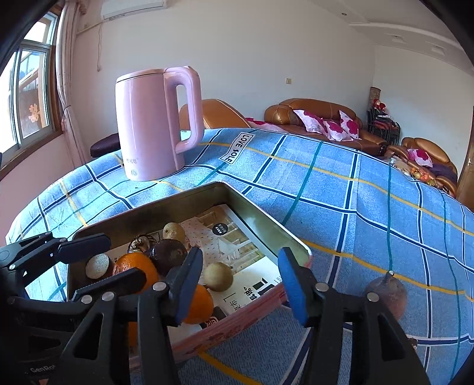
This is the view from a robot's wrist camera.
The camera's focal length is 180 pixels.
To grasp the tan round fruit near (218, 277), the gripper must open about 1 in.
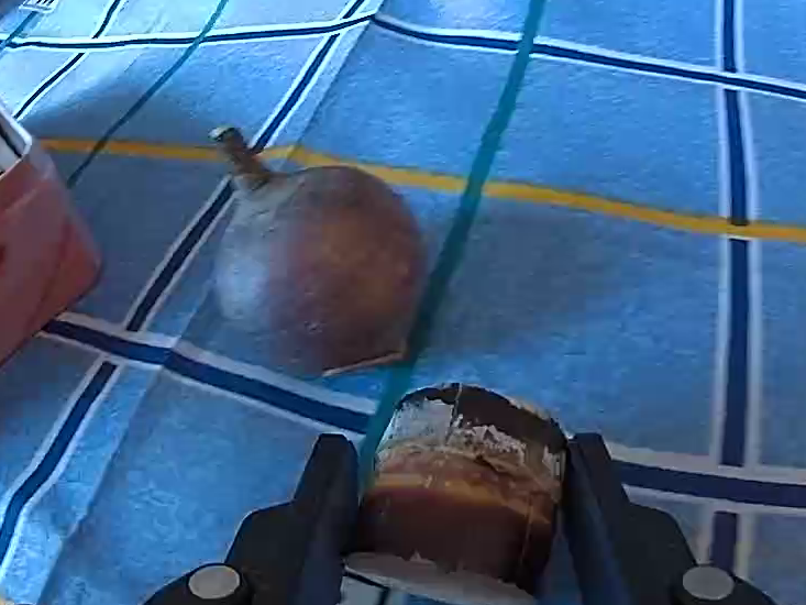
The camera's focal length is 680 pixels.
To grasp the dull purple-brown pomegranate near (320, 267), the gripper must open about 2 in.
